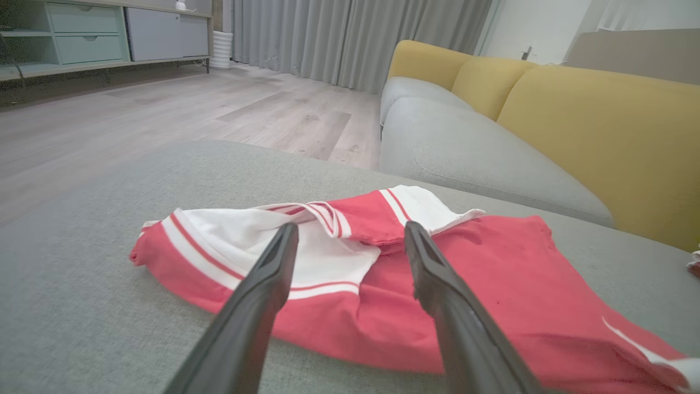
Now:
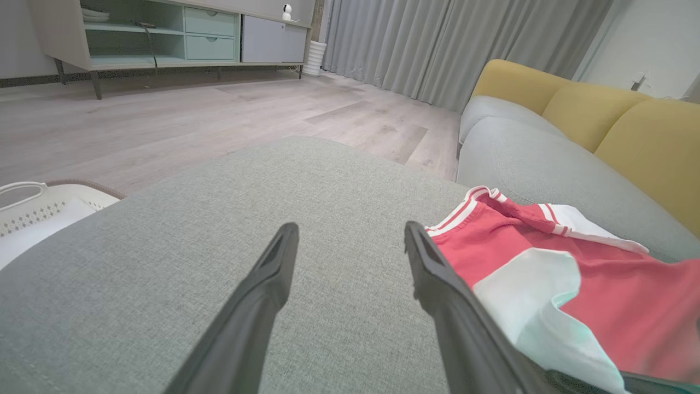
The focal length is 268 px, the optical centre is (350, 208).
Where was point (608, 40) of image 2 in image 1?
[498, 15]
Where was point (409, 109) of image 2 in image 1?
[331, 96]
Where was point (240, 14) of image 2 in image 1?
[122, 6]
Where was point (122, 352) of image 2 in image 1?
out of view
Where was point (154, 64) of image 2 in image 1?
[19, 75]
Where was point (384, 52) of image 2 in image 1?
[297, 39]
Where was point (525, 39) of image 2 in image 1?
[428, 19]
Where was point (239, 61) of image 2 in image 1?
[130, 60]
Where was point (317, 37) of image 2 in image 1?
[220, 27]
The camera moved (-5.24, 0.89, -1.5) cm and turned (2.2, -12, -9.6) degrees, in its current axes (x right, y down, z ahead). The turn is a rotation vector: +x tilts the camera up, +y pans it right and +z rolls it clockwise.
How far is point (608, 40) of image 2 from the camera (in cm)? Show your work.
In image 1: (498, 15)
Lens distortion: too large to triangulate
Estimated depth ≈ 230.6 cm
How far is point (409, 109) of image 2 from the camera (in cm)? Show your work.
In image 1: (331, 96)
Lens distortion: small
Without the rotation = (331, 96) rotated by (-2.2, 12, 9.6) degrees = (405, 110)
Disparity in x = 405 - 409 = -4 px, too small to triangulate
Estimated depth ≈ 282.0 cm
